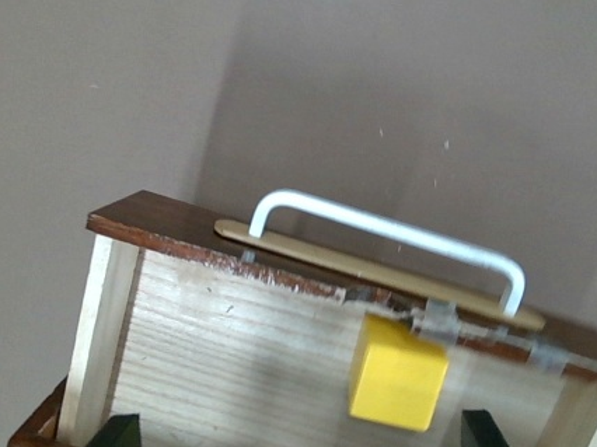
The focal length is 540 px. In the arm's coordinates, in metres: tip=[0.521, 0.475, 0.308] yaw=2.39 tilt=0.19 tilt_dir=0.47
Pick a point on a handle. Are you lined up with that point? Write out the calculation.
Handle: at (388, 229)
Where the gripper would land: (345, 190)
Offset right in the picture: about 0.031 m
Offset up in the picture: about 0.011 m, after correcting for the viewing angle (in raw pixels, the point is below the landing spot)
Picture right, in the arm's axes = (cos(yaw), sin(yaw)) = (cos(2.39), sin(2.39)) = (-0.731, 0.683)
Picture up, in the arm's axes = (-sin(yaw), cos(yaw)) = (-0.683, -0.731)
Move = offset right * picture right + offset up * picture up = 0.031 * (-0.731, 0.683) + 0.011 * (-0.683, -0.731) = (-0.030, 0.013) m
New position = tip + move = (0.521, 0.475) + (-0.030, 0.013) = (0.491, 0.488) m
Distance to move = sqrt((-0.030)^2 + 0.013^2) = 0.033 m
Lined up (within 0.02 m)? 0.033 >= 0.02, so no
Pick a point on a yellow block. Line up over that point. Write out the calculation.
Yellow block: at (398, 369)
Where the gripper would land: (345, 190)
Offset right in the picture: about 0.037 m
Offset up in the picture: about -0.068 m
Picture right, in the arm's axes = (cos(yaw), sin(yaw)) = (cos(2.39), sin(2.39)) = (-0.731, 0.683)
Picture up, in the arm's axes = (-sin(yaw), cos(yaw)) = (-0.683, -0.731)
Move = offset right * picture right + offset up * picture up = 0.037 * (-0.731, 0.683) + (-0.068) * (-0.683, -0.731) = (0.019, 0.075) m
New position = tip + move = (0.521, 0.475) + (0.019, 0.075) = (0.540, 0.550) m
Distance to move = sqrt(0.019^2 + 0.075^2) = 0.077 m
Lined up before the move (within 0.02 m)? 0.077 >= 0.02, so no
